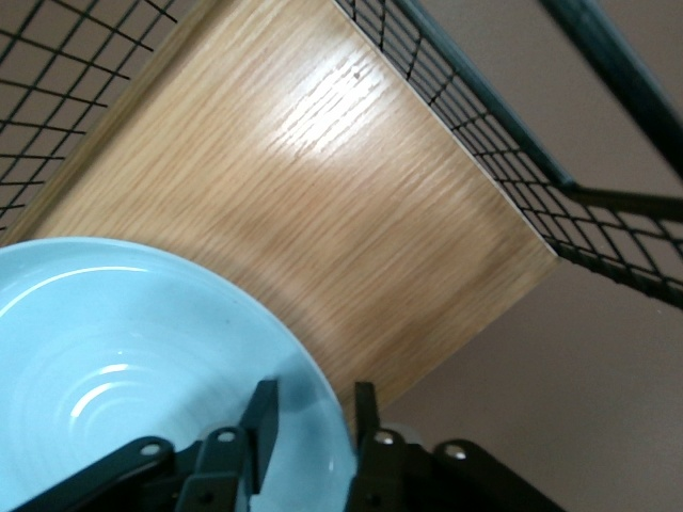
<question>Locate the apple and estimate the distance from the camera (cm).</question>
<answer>I don't see the apple anywhere in the frame.</answer>
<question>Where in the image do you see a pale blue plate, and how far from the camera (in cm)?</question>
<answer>(127,352), 16.1cm</answer>
